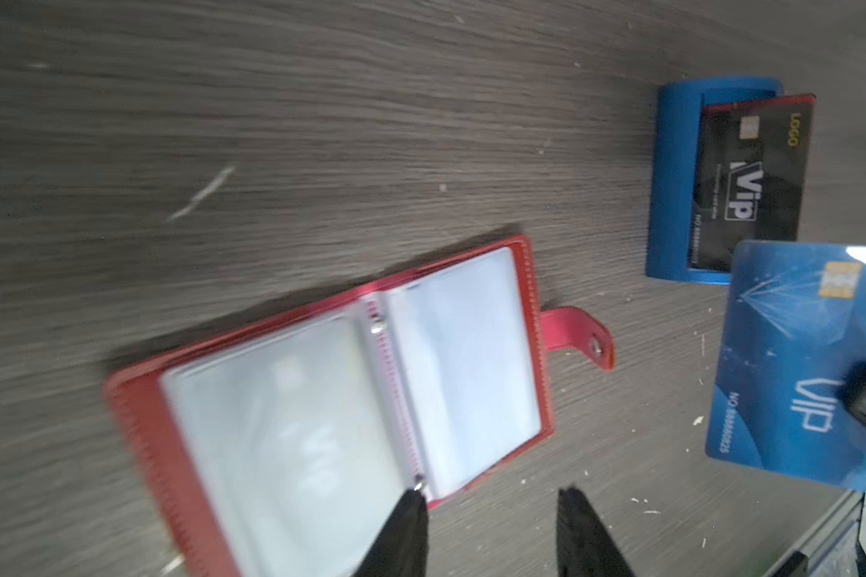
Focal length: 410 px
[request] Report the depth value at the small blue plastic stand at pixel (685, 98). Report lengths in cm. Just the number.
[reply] 22.0
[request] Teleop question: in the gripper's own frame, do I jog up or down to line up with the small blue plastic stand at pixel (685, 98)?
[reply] up
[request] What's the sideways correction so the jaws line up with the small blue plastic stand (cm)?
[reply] right: 11.0
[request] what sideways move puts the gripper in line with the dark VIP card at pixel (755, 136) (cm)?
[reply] right: 14.3
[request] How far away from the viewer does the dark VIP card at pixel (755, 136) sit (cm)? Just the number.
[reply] 21.3
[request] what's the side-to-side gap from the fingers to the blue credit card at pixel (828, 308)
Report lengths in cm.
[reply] right: 10.8
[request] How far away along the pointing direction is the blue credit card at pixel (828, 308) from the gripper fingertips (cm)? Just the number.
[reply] 4.8
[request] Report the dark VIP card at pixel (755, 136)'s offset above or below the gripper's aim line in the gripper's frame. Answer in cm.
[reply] up: 5.7
